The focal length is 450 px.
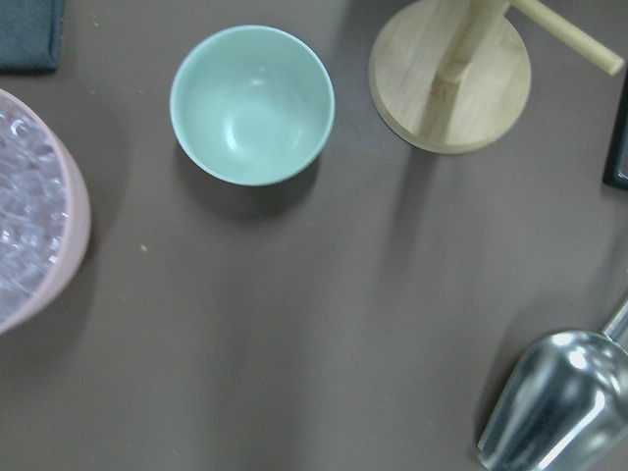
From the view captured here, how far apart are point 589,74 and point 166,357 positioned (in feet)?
1.55

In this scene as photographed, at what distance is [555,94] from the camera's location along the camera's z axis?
1.396ft

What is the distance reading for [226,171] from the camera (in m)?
0.38

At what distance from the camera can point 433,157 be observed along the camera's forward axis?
421 mm

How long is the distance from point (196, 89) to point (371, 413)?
0.32 metres

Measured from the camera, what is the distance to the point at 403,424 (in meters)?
0.40

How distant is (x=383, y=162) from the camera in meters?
0.42

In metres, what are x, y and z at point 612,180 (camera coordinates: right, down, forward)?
(0.269, -0.049, 0.410)

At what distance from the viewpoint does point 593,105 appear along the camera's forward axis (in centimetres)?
42.4

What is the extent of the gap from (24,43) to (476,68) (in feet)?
1.39

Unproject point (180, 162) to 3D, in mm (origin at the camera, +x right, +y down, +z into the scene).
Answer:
(-126, -67, 424)

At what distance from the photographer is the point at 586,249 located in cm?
40.9

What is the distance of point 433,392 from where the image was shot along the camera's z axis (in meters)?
0.40

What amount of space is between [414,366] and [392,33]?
1.001 feet

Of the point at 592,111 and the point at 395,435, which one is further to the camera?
the point at 592,111

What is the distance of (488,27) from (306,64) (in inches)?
5.60

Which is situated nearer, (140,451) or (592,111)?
(140,451)

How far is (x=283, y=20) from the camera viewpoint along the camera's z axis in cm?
43.7

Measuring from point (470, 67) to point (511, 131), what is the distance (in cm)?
7.1

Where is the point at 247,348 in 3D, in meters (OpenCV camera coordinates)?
(-0.060, 0.102, 0.404)
